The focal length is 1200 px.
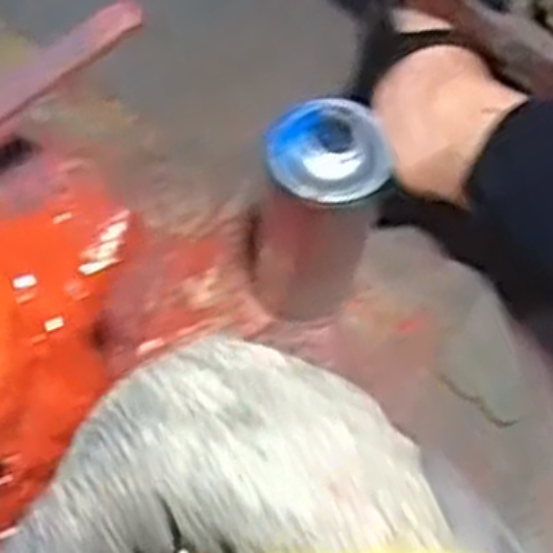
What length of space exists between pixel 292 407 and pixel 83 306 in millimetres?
366

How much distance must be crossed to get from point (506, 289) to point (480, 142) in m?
0.134

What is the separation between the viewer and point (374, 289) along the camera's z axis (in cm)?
78.0

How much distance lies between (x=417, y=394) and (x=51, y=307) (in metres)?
0.292

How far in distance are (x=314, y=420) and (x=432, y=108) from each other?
1.744 ft

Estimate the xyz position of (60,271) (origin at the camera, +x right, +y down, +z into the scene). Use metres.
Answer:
(-0.102, -0.002, 0.568)

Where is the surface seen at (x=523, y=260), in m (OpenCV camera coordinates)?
(0.158, -0.010, 0.766)

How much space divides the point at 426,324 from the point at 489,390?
58 mm

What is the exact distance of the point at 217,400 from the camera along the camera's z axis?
0.219m

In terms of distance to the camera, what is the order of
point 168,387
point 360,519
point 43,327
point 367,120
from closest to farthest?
point 360,519, point 168,387, point 43,327, point 367,120

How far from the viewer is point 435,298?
769 mm

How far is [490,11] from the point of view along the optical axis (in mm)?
752

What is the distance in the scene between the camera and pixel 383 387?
76.8 centimetres

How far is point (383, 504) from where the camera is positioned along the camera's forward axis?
0.658 ft

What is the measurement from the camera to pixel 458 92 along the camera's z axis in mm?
718

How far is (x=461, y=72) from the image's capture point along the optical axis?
2.383 feet

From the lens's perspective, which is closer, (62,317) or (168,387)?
(168,387)

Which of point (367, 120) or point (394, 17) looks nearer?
point (367, 120)

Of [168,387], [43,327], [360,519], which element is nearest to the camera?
[360,519]

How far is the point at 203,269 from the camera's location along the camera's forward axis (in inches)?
30.32

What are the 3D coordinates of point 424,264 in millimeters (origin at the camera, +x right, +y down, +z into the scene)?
(97, -7, 780)

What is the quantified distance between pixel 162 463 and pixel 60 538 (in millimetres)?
23

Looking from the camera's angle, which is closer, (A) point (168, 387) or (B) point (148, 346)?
(A) point (168, 387)
